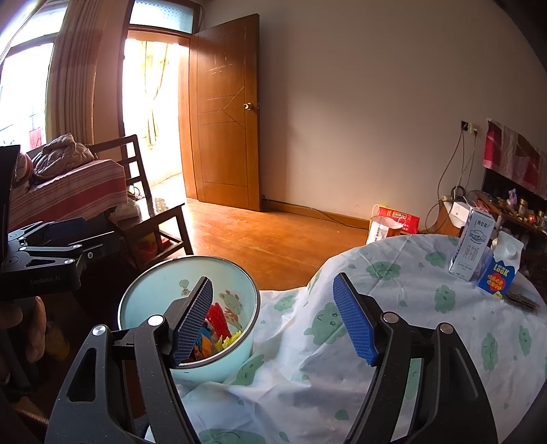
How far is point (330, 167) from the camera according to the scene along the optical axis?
1.640m

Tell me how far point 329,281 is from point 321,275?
2.27 inches

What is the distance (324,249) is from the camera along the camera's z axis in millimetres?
1445

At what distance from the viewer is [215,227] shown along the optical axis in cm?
173.9

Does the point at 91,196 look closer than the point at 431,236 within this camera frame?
No

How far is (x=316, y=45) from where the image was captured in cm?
120.8

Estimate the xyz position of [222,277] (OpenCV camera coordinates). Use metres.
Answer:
(-0.089, 0.098, 0.375)

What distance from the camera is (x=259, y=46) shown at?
4.507ft

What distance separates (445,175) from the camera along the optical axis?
1171 mm

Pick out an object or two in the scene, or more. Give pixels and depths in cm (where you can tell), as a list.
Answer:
- pale green enamel basin (150, 300): 32.1 cm
- cloth-covered table (393, 307)
- blue juice carton (499, 269)
- milk carton (472, 249)

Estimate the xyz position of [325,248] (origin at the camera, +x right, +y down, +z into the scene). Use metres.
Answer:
(0.394, 0.170, 1.462)

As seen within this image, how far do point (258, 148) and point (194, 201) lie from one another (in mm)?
1033

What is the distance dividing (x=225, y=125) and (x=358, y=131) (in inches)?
45.17

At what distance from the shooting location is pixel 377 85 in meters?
1.176

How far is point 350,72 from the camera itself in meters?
1.219

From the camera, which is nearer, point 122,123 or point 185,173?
point 122,123

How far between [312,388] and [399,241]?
0.349 metres

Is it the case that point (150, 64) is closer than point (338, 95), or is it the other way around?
point (338, 95)
